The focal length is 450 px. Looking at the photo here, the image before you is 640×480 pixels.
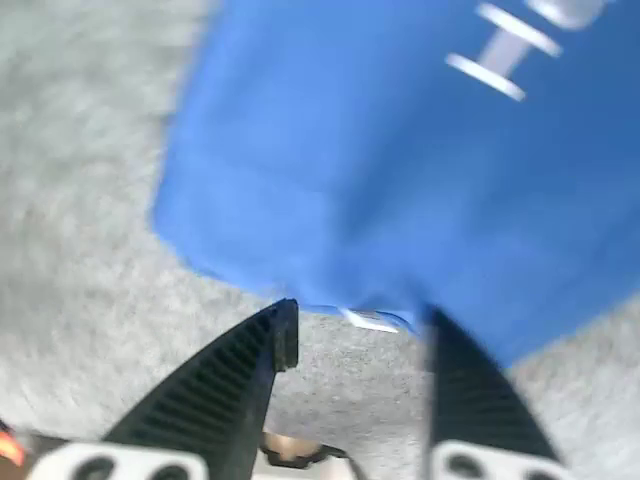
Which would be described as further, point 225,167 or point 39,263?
point 39,263

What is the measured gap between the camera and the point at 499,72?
14.1cm

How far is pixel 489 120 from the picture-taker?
0.150 meters

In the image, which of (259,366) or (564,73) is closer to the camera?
(259,366)

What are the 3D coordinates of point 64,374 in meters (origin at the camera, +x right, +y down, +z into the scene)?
(-0.141, 0.071, 0.240)

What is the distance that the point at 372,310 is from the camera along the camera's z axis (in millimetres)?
203

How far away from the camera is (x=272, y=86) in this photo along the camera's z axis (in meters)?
0.147

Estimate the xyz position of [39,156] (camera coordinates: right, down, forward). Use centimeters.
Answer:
(-10.6, -3.1, 16.5)

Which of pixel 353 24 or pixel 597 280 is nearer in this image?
pixel 353 24

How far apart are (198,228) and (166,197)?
0.017 m

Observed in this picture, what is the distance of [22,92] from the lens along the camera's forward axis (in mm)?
152

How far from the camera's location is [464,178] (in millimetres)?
163

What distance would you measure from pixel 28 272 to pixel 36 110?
80 millimetres

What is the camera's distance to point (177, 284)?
19.9 centimetres

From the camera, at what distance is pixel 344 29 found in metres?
0.136

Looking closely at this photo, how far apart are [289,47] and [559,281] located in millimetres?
141

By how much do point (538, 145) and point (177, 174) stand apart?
0.128m
